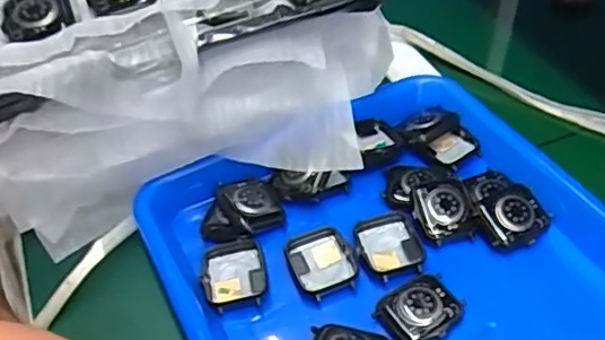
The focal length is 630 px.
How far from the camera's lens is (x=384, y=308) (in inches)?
13.90

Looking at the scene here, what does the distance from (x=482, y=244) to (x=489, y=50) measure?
748 mm

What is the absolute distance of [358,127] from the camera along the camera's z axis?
0.45 metres

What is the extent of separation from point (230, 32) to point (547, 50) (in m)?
0.87

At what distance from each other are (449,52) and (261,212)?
9.10 inches

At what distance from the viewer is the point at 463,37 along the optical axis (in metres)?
1.00

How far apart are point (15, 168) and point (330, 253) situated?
195 millimetres

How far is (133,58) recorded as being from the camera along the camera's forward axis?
371mm

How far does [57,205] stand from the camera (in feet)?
1.35

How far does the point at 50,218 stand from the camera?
1.377 feet

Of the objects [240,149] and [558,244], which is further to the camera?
[240,149]

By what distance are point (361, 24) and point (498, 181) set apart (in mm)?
138

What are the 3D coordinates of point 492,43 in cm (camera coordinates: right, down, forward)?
(32.0, -21.2, 104.9)

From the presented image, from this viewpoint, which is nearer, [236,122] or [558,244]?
[558,244]

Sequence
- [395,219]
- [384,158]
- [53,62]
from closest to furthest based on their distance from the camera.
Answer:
[53,62] → [395,219] → [384,158]

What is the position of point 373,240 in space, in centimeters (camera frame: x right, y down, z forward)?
(4.5, 4.4, 39.4)

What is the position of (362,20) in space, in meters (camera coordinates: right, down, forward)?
(0.040, -0.098, 0.416)

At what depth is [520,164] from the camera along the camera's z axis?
42.7cm

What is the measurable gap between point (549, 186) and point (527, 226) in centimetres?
4.5

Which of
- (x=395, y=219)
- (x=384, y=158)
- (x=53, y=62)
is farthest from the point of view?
(x=384, y=158)

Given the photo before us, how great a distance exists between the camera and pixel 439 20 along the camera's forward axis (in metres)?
0.95

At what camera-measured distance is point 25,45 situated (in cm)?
35.7
